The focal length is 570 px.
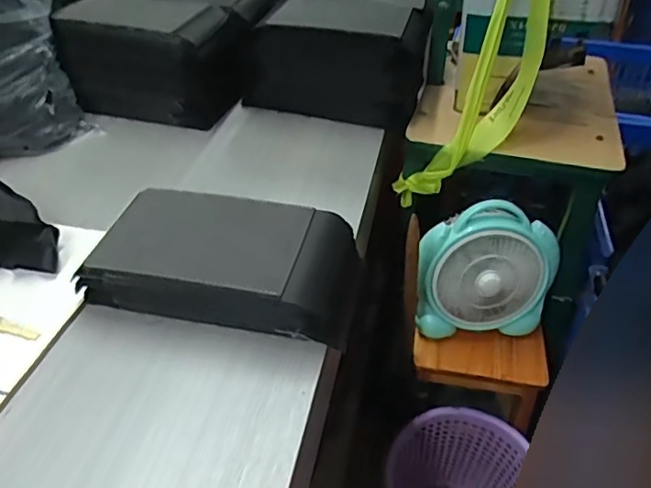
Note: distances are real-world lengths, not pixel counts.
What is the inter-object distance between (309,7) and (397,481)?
0.917 meters

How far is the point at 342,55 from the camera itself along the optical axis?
847mm

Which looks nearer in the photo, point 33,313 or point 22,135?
point 33,313

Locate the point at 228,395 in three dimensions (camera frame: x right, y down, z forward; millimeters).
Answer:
(-95, 148, 555)

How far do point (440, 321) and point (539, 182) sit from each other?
0.965 feet

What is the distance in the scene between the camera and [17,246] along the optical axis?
667 millimetres

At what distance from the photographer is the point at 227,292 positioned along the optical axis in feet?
1.882

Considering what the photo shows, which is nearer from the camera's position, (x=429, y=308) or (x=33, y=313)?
(x=33, y=313)

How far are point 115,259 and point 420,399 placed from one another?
0.667 metres

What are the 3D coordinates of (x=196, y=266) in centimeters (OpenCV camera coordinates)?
(-13.0, 2.3, 57.4)

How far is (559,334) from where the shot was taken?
1.073 metres

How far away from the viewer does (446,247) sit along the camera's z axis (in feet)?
2.989

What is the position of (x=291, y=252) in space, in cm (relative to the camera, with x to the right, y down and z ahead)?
(-3.6, 0.9, 59.3)

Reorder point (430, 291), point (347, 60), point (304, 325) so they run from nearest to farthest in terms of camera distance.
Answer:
point (304, 325) → point (347, 60) → point (430, 291)

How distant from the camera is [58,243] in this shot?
69.1cm

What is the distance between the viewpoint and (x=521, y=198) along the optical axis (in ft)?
3.459

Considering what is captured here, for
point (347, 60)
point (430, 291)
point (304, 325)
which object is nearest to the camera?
point (304, 325)

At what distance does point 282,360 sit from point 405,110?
480 mm

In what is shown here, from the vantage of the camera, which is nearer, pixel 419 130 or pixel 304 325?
pixel 304 325

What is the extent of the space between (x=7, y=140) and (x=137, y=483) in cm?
61.8

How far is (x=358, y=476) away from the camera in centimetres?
106.3

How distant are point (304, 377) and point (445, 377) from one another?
469mm

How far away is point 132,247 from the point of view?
0.578 metres
